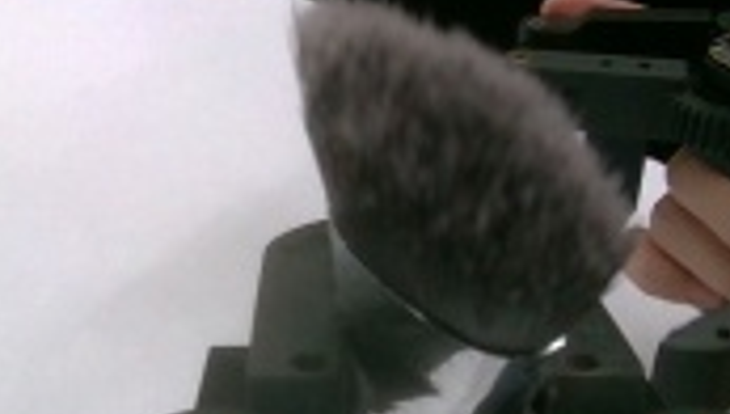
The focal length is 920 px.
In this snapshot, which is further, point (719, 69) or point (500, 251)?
point (719, 69)

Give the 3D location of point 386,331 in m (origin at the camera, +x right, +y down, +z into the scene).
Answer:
(0.002, 0.010, 0.076)

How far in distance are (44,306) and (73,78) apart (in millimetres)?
162

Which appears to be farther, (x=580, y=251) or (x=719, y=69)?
(x=719, y=69)

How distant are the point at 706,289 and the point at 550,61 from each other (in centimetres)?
7.9

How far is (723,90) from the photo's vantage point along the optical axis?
0.795 ft

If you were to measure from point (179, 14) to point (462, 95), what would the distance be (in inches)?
18.85

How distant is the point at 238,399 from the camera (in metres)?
0.083

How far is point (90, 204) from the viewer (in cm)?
35.1

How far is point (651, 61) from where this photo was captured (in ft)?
0.846

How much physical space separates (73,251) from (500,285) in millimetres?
281

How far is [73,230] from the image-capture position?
335mm

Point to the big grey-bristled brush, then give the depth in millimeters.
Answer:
(449, 183), 66 millimeters

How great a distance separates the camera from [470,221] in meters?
0.066

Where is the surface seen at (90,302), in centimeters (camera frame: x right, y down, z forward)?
(-9.3, 3.2, 30.6)

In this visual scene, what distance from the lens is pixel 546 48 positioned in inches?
10.67

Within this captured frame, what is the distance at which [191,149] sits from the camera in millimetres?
406

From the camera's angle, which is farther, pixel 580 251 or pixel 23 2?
pixel 23 2
